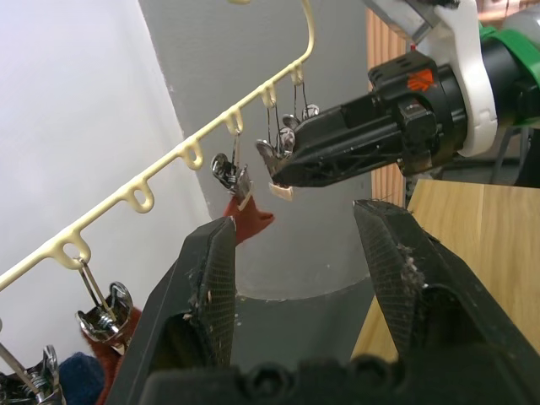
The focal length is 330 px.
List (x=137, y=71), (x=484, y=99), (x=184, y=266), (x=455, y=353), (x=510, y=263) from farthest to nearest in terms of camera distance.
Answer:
(x=137, y=71) > (x=510, y=263) > (x=484, y=99) > (x=184, y=266) > (x=455, y=353)

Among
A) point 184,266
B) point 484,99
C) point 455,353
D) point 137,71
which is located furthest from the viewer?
point 137,71

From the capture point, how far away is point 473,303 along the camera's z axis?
6.2cm

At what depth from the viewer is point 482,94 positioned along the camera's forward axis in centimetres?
14.4

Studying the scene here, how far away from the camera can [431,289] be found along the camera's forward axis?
0.064m

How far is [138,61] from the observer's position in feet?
2.838

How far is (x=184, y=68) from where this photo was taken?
0.843 metres

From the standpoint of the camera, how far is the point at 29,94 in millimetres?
686

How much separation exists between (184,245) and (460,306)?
0.061 metres

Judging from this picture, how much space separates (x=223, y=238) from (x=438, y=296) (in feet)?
0.171

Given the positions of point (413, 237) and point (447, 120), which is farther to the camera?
point (447, 120)

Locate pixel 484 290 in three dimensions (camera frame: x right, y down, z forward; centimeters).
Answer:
(4.1, 1.7, 6.5)

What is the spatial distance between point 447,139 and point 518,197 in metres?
0.405

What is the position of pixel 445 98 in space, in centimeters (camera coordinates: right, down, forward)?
(7.7, -4.6, 14.9)

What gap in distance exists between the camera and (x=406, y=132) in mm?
148

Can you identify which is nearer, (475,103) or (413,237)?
(413,237)

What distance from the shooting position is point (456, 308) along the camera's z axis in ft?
0.209

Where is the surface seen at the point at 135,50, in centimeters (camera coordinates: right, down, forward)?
(-36.0, -39.3, 85.5)

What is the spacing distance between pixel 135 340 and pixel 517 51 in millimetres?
180

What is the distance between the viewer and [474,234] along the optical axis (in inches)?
16.38

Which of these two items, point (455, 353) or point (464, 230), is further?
point (464, 230)

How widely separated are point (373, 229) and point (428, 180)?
513 mm

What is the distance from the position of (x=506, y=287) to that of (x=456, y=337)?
0.354 meters
